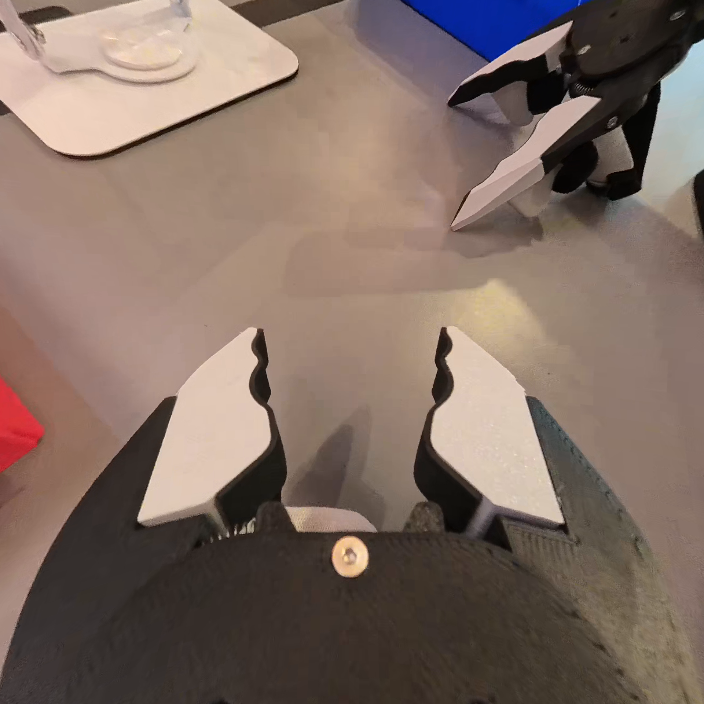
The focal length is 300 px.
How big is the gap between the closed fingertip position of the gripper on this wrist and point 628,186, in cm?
28.8

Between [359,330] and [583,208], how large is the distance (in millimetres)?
239

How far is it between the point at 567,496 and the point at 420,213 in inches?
8.70

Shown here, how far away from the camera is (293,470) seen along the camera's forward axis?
152 millimetres

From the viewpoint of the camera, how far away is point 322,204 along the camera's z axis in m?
0.223

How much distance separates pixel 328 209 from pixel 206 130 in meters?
0.122

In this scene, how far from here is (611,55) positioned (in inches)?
6.95

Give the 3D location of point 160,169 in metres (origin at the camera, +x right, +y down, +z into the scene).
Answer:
(-0.140, -0.133, 0.215)

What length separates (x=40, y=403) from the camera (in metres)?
0.148

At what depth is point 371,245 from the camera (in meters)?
0.214

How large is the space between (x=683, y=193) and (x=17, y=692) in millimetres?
485

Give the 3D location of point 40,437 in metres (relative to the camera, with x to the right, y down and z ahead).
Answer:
(-0.146, 0.040, 0.139)

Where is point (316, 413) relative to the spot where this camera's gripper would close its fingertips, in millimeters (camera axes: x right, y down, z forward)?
(-20, 45, 22)

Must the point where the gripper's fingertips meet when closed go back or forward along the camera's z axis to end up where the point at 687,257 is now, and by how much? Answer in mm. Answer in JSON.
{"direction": "forward", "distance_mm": 110}

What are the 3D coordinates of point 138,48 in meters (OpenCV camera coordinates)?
(-0.177, -0.251, 0.245)

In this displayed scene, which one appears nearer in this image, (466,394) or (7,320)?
(466,394)

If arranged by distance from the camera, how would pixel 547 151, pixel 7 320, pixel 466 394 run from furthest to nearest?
1. pixel 547 151
2. pixel 7 320
3. pixel 466 394

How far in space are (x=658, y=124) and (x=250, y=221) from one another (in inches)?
18.10

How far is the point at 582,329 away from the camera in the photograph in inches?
8.24

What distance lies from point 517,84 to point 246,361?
0.324 metres

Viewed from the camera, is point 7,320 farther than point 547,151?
No

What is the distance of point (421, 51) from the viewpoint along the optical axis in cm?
32.5

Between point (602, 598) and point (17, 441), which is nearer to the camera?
point (602, 598)

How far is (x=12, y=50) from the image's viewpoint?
236mm

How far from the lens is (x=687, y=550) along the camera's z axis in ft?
0.528

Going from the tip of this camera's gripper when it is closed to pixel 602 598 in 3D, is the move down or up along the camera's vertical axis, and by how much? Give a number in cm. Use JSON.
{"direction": "down", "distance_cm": 5.1}

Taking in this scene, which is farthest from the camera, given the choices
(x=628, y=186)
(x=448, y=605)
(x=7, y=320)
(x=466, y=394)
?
(x=628, y=186)
